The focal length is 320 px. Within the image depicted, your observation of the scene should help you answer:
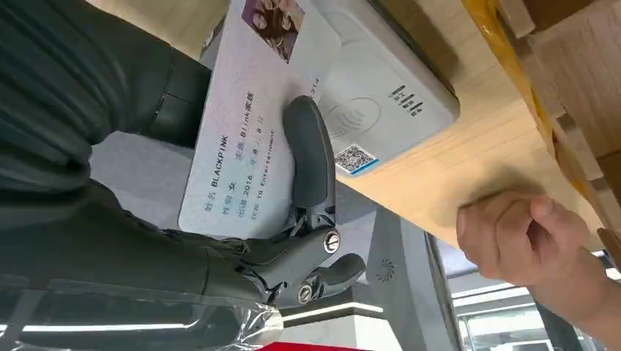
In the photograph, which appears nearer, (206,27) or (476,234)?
(206,27)

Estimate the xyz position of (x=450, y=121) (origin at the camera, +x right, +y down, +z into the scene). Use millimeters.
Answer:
(76, -31, 173)

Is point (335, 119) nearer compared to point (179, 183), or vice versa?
point (335, 119)

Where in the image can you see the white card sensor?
[381,96]

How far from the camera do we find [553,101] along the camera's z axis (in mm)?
83

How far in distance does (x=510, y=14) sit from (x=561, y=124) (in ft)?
0.115

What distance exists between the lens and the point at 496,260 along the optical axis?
1.020 ft

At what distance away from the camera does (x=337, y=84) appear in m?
0.149

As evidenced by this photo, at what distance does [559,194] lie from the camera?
318 mm

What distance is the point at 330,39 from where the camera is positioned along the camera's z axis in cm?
13.0

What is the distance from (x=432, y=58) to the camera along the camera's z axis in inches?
6.90

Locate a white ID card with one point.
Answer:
(242,124)

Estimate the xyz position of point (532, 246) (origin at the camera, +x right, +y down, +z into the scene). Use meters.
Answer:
(0.211, 0.065, 0.298)

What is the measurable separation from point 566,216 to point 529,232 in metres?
0.034

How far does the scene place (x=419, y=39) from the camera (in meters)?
0.165

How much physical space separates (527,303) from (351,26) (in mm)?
4206

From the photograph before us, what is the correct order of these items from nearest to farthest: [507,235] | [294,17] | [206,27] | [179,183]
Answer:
1. [294,17]
2. [206,27]
3. [507,235]
4. [179,183]

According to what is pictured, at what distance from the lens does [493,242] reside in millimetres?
306
